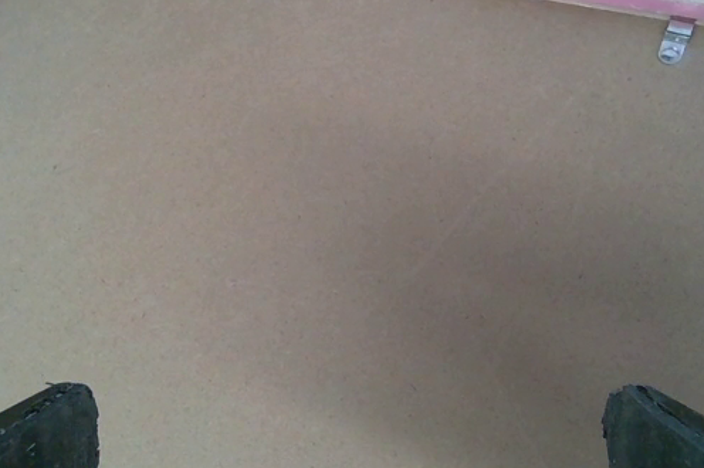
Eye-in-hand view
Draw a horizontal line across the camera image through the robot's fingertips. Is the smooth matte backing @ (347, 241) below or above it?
above
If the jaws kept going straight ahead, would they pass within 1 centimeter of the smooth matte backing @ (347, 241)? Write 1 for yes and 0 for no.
0
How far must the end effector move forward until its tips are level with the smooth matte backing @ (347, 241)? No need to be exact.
about 4 inches
